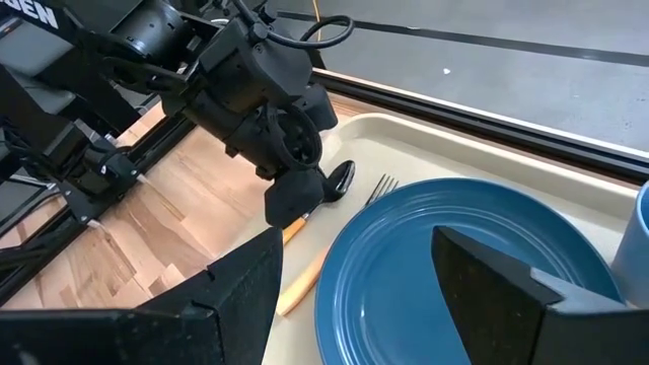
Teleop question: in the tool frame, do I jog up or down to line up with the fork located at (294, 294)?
For pointing at the fork located at (294, 294), the required vertical shift in gripper coordinates is down.
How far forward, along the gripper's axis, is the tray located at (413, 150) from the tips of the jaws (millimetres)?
The tray located at (413, 150): 319 millimetres.
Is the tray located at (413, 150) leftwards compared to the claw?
no
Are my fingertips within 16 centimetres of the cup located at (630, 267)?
no
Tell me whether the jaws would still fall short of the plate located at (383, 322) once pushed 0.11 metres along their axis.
yes
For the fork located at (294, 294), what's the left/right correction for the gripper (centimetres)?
Something like 5.1 centimetres to the left.
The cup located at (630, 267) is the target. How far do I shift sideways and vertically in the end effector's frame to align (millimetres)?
To center the cup located at (630, 267) on the tool axis, the gripper moves 210 millimetres to the right and 88 millimetres down.
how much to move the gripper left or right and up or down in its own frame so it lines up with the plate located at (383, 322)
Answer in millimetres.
Move the gripper 40 millimetres to the right and 182 millimetres down.
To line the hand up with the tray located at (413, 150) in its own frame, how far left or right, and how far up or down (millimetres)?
The alignment correction needed for the tray located at (413, 150) in the gripper frame is 96 millimetres to the right and 56 millimetres down.
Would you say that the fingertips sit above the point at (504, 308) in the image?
Yes.
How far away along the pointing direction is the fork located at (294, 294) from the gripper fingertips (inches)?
Looks like 7.7 inches.
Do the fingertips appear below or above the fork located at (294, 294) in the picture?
In the picture, the fingertips are above the fork located at (294, 294).
